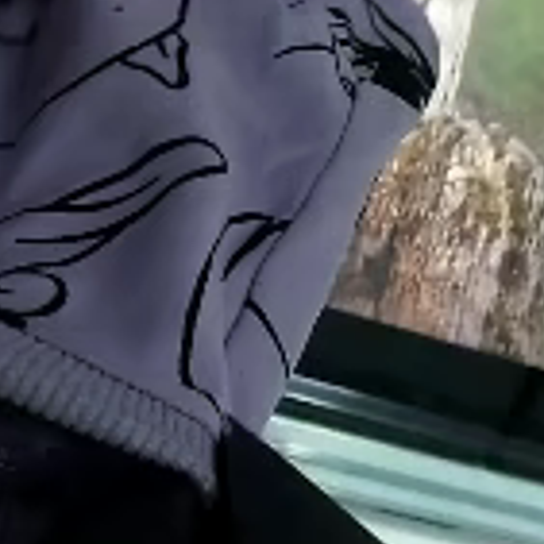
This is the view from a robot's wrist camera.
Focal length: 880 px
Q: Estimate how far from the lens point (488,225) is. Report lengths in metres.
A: 0.434 m
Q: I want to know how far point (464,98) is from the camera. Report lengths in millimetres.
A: 419 mm
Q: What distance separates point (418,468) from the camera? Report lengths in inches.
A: 18.2 in
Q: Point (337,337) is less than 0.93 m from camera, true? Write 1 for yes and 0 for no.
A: 1
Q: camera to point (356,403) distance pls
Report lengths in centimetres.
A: 44.9 cm
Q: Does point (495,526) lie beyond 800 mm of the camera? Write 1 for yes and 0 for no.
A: 0
